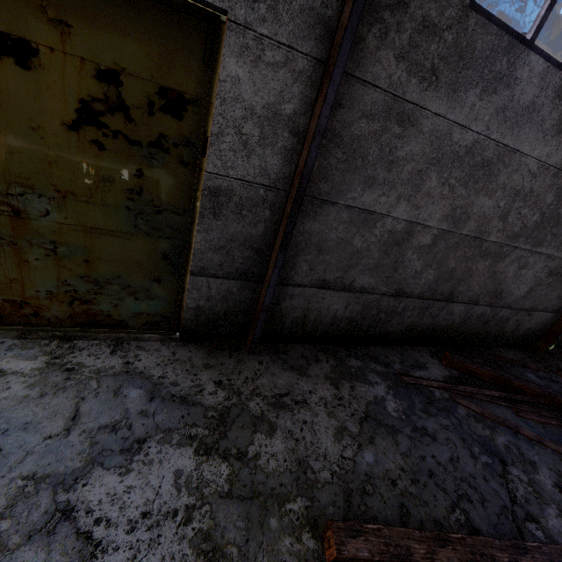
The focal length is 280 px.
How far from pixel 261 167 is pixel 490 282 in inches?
203

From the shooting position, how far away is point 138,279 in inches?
149

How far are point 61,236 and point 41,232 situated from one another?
19cm

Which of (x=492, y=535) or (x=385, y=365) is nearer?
(x=492, y=535)

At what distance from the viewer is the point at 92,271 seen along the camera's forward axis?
356cm

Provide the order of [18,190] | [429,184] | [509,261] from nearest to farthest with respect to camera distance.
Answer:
[18,190], [429,184], [509,261]

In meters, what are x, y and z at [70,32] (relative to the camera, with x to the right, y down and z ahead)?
(-1.83, -2.17, 2.45)

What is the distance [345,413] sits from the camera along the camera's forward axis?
3957 mm

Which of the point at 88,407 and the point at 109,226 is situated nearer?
the point at 88,407

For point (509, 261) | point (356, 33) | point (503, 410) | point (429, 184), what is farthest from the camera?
point (509, 261)

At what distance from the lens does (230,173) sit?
3205 millimetres

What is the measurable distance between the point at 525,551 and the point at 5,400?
546cm

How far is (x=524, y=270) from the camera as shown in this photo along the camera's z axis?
18.7 ft

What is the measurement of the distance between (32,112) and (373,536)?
198 inches

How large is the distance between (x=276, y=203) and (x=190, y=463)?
3.03 metres

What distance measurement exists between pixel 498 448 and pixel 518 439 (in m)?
0.60

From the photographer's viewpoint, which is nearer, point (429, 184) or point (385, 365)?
point (429, 184)

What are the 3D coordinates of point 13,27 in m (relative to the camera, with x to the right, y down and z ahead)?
(-2.24, -2.12, 2.35)

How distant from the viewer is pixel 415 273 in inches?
192

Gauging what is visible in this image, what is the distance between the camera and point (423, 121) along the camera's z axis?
3.52 m

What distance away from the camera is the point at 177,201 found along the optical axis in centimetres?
341

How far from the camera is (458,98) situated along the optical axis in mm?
3492

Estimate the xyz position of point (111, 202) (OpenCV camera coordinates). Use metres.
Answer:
(-1.95, -0.90, 3.22)
